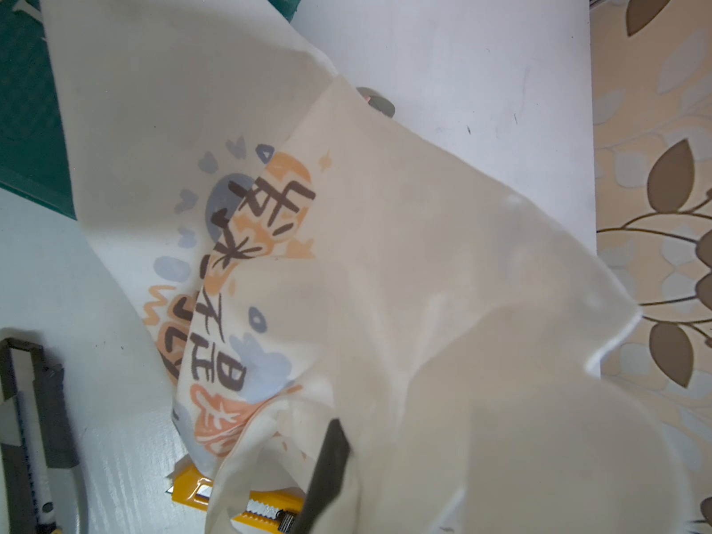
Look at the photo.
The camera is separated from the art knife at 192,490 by 20.8 centimeters.
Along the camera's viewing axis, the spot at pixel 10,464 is 16.8 centimeters out.
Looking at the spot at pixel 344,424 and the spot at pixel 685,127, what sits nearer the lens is the spot at pixel 344,424.
